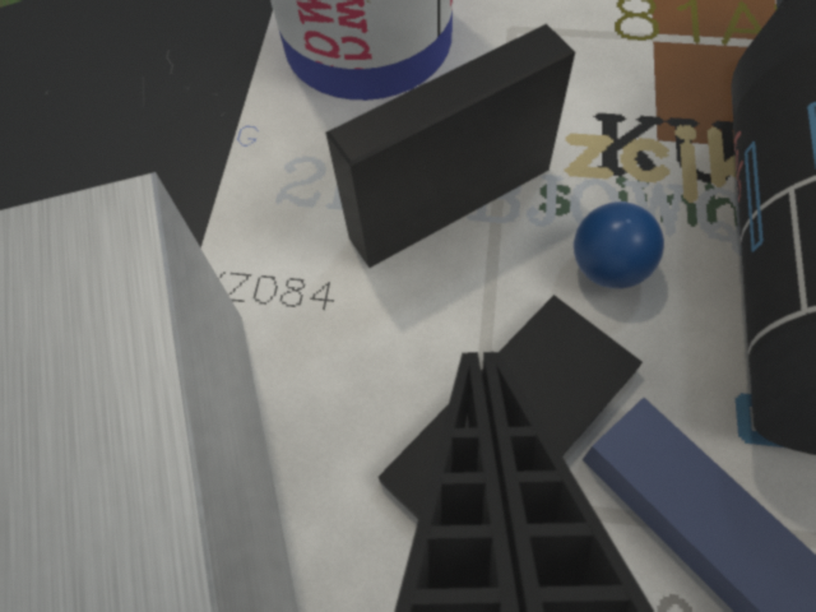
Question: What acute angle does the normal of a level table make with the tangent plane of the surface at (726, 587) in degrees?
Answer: 1°

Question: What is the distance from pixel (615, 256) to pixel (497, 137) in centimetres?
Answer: 4.7 cm

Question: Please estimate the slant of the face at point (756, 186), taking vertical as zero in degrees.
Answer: 9°

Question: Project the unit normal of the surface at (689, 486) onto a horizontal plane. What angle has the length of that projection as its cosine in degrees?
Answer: 90°

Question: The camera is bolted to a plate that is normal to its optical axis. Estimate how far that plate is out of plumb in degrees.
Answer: 63°

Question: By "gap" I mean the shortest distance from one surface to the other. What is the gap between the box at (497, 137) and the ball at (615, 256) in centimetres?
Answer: 2.6 cm

